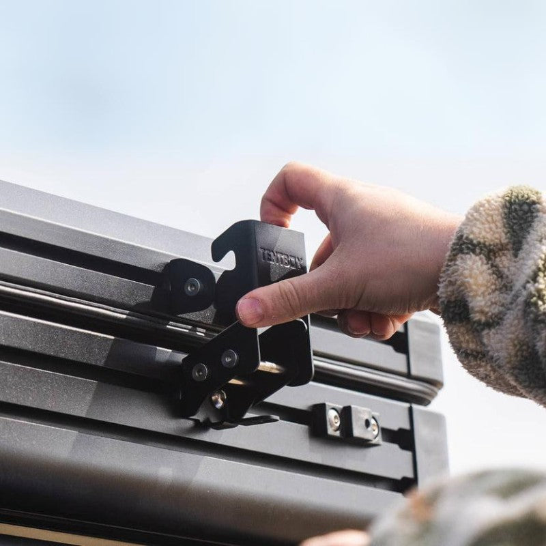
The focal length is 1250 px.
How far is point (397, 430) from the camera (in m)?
0.904
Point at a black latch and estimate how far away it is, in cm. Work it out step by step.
Position in the image: (239, 345)
Edge pixels: (229, 424), (252, 220)
Apparent size = sqrt((252 - 229)^2 + (424 - 220)^2) = 205 px
Actual size: about 13.0 cm
Depth = focal length * actual size / apparent size = 1250 * 13.0 / 205 = 79.3 cm
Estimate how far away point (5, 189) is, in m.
0.768
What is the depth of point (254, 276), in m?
0.775
